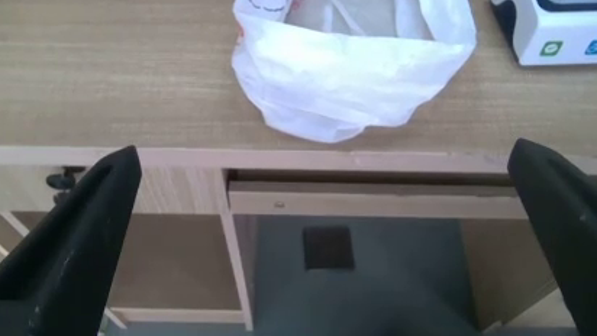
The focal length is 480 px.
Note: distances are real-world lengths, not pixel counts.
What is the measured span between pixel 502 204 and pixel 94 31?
46.8 cm

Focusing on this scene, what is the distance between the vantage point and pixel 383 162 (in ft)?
1.424

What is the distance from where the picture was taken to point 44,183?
18.60 inches

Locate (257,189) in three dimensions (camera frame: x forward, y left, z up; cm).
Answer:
(51.5, 4.5, -2.3)

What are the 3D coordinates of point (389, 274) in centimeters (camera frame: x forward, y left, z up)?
(111.8, -20.7, -24.7)

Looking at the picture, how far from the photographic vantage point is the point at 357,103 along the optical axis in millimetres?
405

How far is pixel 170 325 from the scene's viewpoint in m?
1.031

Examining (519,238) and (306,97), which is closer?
(306,97)

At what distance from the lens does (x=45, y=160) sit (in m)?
0.421

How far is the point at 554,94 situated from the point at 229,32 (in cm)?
32.6

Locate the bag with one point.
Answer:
(351, 34)

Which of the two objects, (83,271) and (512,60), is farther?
(512,60)

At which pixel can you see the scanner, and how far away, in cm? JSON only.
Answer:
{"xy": [561, 2], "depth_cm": 46.4}

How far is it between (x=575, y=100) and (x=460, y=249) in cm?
74.7

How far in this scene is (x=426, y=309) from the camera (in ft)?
3.532

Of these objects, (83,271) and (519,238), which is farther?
(519,238)

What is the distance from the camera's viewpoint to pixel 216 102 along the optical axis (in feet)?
1.467

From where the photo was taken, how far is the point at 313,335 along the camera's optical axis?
103.2 cm

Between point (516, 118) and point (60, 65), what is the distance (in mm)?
438
